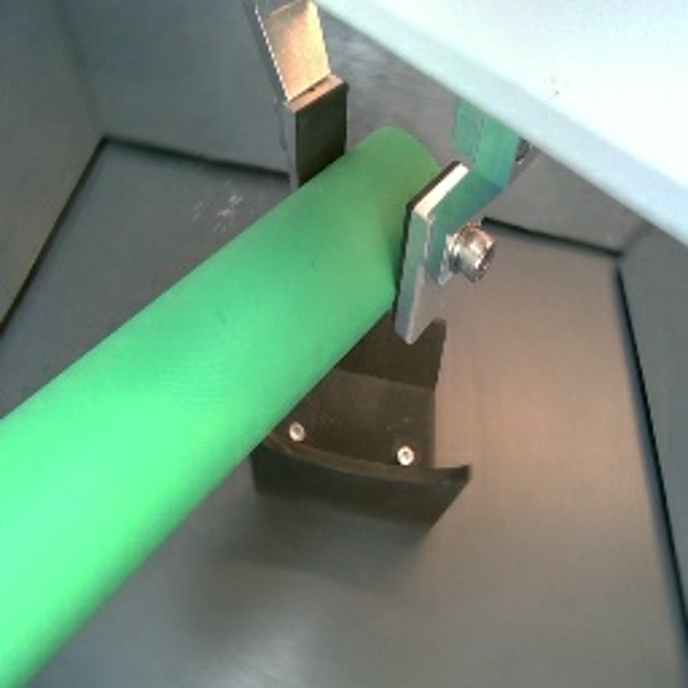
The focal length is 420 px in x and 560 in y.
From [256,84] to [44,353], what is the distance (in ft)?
0.805

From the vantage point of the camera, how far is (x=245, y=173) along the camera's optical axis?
0.404 m

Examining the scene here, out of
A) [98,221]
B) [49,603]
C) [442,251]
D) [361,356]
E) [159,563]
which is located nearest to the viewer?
[49,603]

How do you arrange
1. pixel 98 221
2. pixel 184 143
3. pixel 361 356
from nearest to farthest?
pixel 361 356 → pixel 98 221 → pixel 184 143

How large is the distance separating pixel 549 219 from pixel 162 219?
35.8cm

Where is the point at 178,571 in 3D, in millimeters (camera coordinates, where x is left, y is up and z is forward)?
(97, -104, 258)

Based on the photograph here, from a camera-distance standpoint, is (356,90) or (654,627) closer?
(654,627)

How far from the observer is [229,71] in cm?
38.4

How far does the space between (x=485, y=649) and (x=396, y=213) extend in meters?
0.217

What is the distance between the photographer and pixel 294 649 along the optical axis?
0.246m

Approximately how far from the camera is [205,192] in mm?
390

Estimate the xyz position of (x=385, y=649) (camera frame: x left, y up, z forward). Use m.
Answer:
(-0.030, -0.135, 0.250)

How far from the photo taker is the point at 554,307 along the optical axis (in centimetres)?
36.9

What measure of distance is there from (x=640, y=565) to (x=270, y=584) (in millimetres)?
248

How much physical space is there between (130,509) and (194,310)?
0.138ft

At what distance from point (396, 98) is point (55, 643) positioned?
38.0 cm

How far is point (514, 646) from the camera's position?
0.256 m

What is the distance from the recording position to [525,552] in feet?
0.919

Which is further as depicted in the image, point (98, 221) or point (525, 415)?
point (98, 221)

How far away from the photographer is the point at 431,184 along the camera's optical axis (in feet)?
0.400

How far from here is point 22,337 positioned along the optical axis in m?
0.313

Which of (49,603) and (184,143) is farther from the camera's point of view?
(184,143)

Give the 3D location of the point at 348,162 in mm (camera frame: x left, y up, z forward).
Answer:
(-4, 49, 149)
